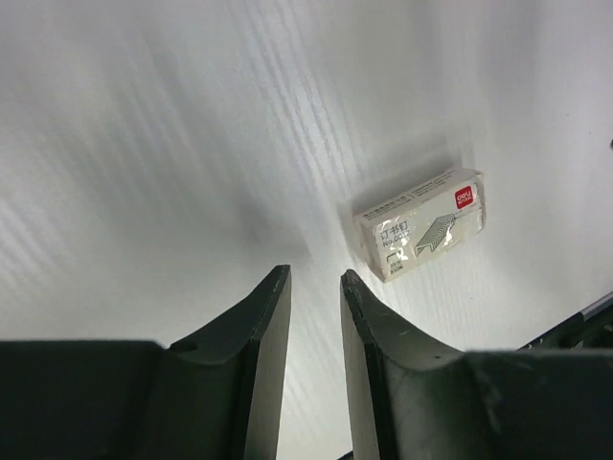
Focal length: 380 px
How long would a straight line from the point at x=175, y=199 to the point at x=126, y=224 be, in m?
0.019 metres
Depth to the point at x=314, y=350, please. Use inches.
7.5 inches
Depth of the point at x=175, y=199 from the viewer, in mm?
135 millimetres
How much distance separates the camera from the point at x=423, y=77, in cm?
15.0 centimetres
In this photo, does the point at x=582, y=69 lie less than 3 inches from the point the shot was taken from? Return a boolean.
false
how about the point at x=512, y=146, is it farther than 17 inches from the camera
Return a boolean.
false
